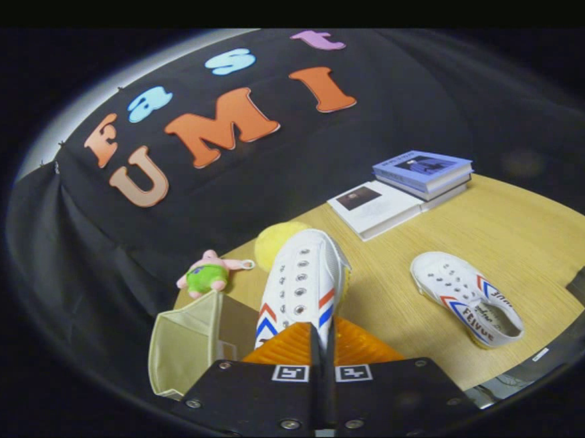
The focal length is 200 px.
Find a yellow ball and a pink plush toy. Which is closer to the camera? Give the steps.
Yellow ball: pixel (274, 240), depth ≈ 41.9 cm
Pink plush toy: pixel (208, 271), depth ≈ 48.3 cm
Comparison: 41.9 < 48.3
Answer: yellow ball
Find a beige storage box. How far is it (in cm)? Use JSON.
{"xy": [184, 343], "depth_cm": 28.6}
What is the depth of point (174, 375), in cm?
23.5
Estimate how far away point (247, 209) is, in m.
0.709
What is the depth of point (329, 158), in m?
0.660
